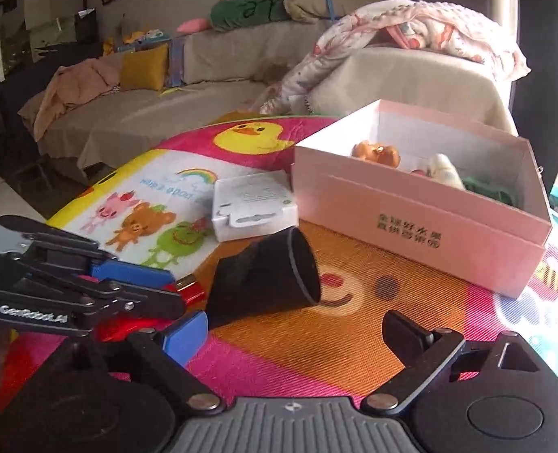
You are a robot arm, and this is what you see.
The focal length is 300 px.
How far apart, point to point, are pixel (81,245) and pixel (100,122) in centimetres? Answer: 119.1 centimeters
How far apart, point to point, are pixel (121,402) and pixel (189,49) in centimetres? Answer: 165.2 centimeters
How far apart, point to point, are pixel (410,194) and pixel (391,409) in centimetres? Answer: 16.5 centimeters
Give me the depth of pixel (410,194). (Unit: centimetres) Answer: 18.9 centimeters
